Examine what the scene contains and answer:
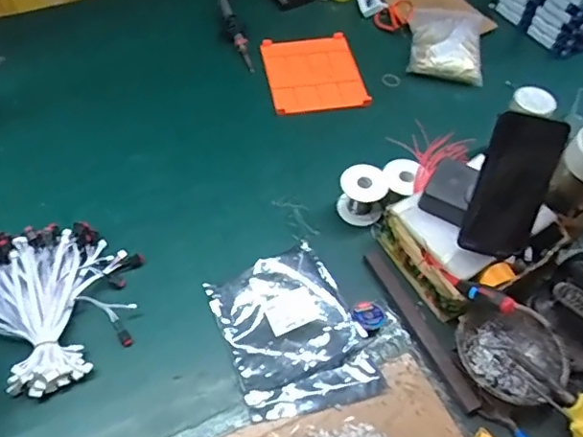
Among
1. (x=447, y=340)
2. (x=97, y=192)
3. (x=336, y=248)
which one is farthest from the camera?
(x=97, y=192)

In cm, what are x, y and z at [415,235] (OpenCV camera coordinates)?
(16.1, 2.2, 72.4)

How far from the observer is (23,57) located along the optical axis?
1.00 metres

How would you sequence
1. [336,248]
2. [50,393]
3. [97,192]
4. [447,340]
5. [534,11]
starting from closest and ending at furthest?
1. [50,393]
2. [447,340]
3. [336,248]
4. [97,192]
5. [534,11]

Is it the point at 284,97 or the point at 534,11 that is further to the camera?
the point at 534,11

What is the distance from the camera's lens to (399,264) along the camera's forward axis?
0.77 meters

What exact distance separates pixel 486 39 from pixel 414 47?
13.9cm

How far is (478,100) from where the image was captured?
3.256 ft

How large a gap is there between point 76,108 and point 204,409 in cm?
56.3

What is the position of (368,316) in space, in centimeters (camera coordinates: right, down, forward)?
(10.1, 13.0, 73.0)

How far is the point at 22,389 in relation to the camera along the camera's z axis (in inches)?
24.55

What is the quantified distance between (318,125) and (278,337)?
405 millimetres

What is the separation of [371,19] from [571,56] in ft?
1.26

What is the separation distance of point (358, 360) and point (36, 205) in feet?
1.87

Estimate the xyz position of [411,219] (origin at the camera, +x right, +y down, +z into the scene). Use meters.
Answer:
(0.158, 0.002, 0.733)

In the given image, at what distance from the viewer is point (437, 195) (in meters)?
0.71

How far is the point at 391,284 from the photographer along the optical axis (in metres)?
0.75

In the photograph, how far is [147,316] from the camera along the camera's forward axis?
27.86 inches

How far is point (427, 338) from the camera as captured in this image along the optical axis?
70.2 centimetres

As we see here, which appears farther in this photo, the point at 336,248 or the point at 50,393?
the point at 336,248

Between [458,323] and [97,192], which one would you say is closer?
[458,323]

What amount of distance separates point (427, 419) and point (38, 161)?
711 mm

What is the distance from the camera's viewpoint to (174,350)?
27.30 inches
